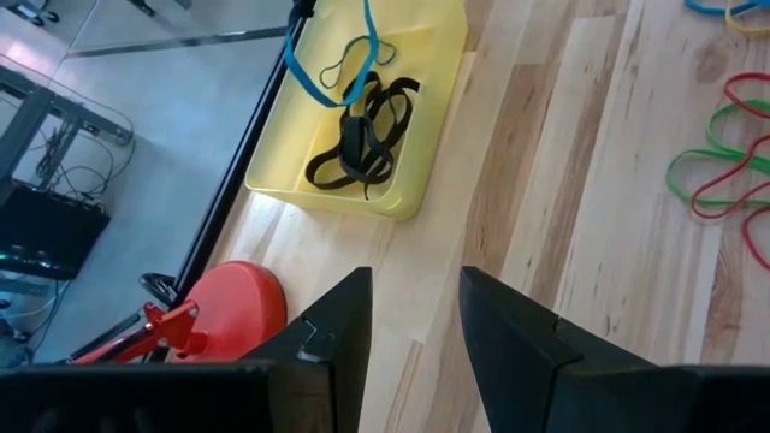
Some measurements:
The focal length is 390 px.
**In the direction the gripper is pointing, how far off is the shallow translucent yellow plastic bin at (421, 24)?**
Something like 40.9 centimeters.

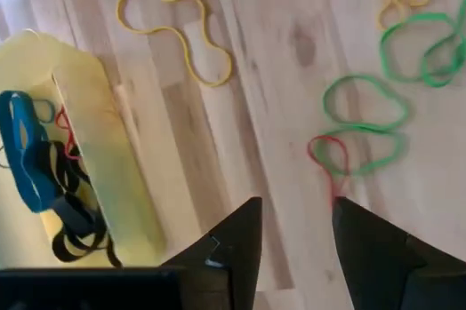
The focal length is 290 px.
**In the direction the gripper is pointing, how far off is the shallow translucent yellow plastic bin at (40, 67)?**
Something like 22.5 centimeters.

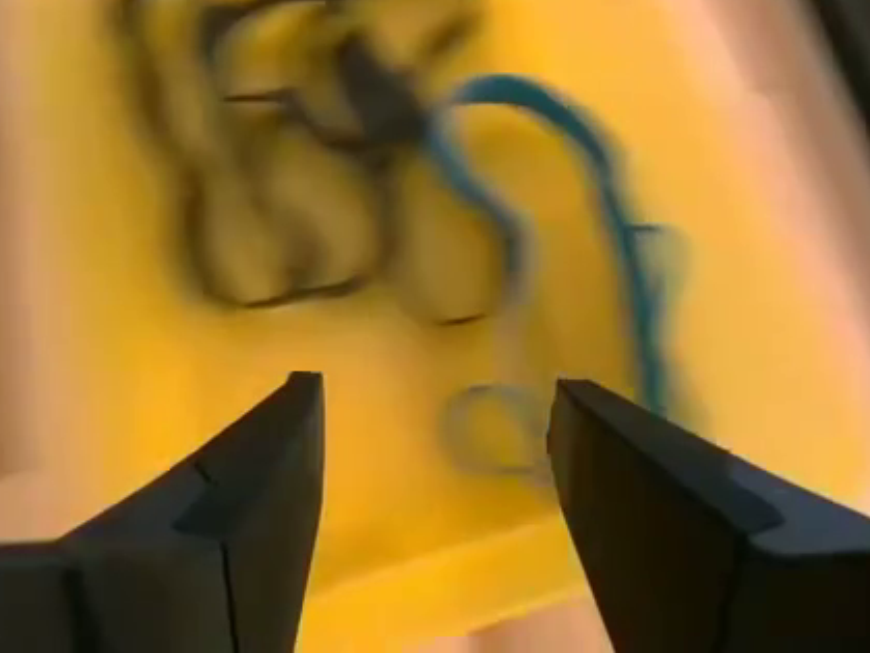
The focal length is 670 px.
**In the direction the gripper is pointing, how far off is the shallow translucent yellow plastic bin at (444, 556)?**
Something like 7.3 centimeters.

